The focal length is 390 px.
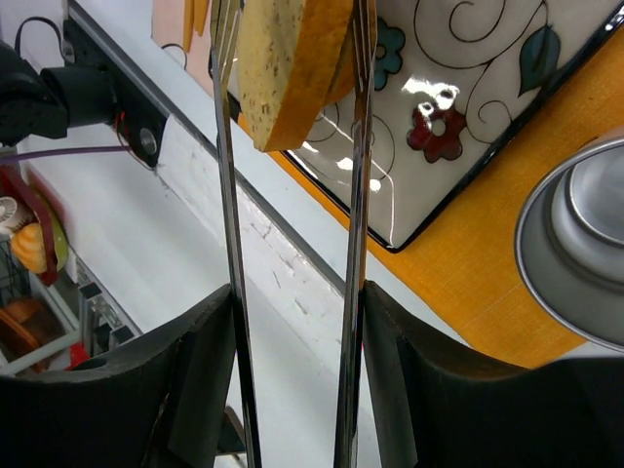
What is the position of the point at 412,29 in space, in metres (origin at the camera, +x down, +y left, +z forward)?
(-0.112, -0.053, 0.206)

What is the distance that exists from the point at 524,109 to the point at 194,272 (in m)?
0.423

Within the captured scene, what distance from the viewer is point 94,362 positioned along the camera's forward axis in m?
0.074

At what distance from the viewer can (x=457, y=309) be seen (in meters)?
0.259

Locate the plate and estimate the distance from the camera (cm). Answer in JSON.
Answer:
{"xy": [458, 88], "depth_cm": 20.2}

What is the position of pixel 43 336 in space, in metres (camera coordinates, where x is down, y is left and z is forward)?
(0.426, 1.151, 1.621)

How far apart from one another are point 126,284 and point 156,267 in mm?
155

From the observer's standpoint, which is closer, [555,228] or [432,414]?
[432,414]

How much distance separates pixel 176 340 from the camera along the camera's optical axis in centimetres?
8.6

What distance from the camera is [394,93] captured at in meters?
0.225

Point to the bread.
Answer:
(288, 58)

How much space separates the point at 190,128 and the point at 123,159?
18.1 cm

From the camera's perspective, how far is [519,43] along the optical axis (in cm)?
17.7

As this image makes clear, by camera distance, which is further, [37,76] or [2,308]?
[2,308]

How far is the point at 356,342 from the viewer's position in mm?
133

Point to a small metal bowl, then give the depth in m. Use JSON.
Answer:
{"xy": [575, 245], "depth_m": 0.181}

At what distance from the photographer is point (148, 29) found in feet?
1.189

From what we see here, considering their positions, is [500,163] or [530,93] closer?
[530,93]

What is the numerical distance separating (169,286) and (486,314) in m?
0.460

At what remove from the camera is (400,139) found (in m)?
0.234
